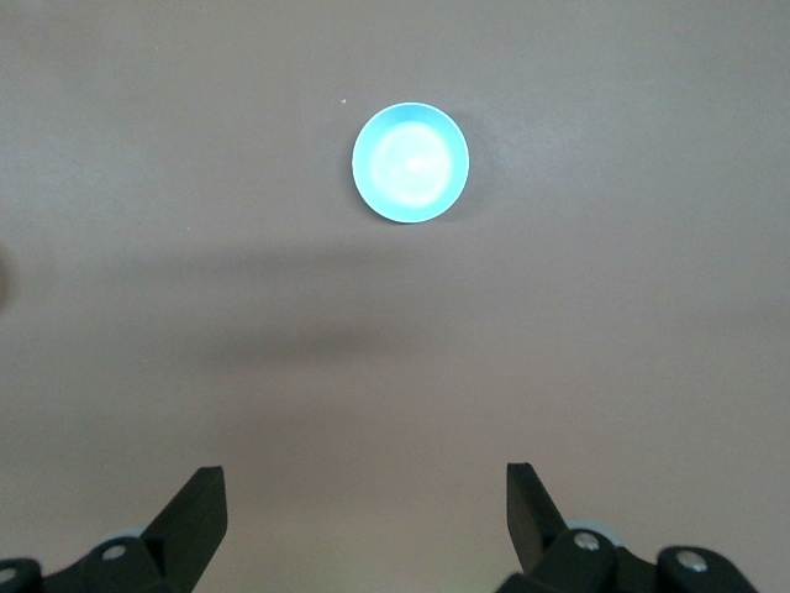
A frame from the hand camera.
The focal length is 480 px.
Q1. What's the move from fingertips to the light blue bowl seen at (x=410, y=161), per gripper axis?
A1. Right 2.8 centimeters, up 16.7 centimeters, forward 38.0 centimeters

